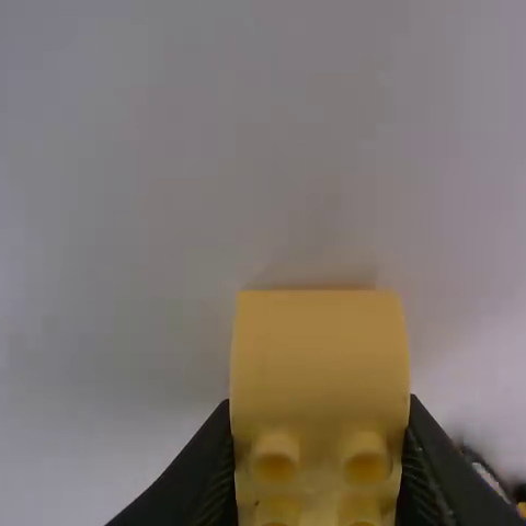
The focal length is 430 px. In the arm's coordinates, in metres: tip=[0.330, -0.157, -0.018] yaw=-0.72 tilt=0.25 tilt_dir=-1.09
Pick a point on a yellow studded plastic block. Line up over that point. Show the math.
Yellow studded plastic block: pixel (319, 355)
Where the gripper would land: (317, 422)
Gap right in the image ~ -0.001 m
Gap up in the image ~ 0.026 m
Image right, in the arm's axes = (cos(yaw), sin(yaw)) = (cos(-0.72), sin(-0.72)) = (0.752, -0.659)
Image up, in the arm's axes = (-sin(yaw), cos(yaw)) = (0.659, 0.752)
Move = gap right * image right + gap up * image up = -0.001 * (0.752, -0.659) + 0.026 * (0.659, 0.752) = (0.016, 0.020) m
Goal = tip + move = (0.330, -0.157) + (0.016, 0.020) = (0.346, -0.137) m
Distance to move = sqrt(0.016**2 + 0.020**2) = 0.026 m
Lined up to begin with (within 0.02 m)? 0.026 >= 0.02, so no
